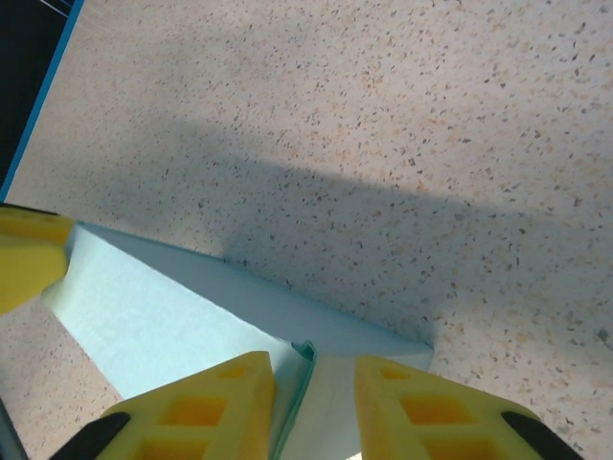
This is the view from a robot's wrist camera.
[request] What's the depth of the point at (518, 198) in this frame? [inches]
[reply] About 6.5 inches.
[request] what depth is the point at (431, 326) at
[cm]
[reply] About 17.5 centimetres.
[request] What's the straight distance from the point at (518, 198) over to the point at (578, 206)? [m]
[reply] About 0.022 metres.
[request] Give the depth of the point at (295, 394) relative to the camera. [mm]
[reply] About 89 millimetres.
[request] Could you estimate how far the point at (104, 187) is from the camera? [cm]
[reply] About 39.2 centimetres.
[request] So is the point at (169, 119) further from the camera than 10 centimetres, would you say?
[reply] Yes.
